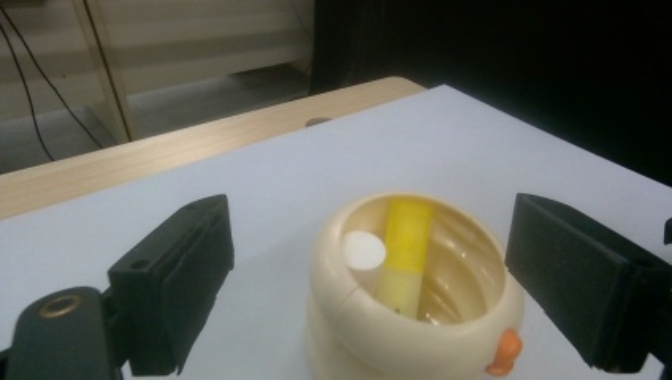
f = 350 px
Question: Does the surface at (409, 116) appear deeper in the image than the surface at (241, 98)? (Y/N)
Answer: N

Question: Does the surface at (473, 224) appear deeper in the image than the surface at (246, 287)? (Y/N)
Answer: N

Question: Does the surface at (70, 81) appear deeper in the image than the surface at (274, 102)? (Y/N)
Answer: N

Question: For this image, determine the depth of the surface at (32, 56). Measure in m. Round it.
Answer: Approximately 1.07m

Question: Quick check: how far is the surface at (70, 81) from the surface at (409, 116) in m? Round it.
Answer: Approximately 1.25m

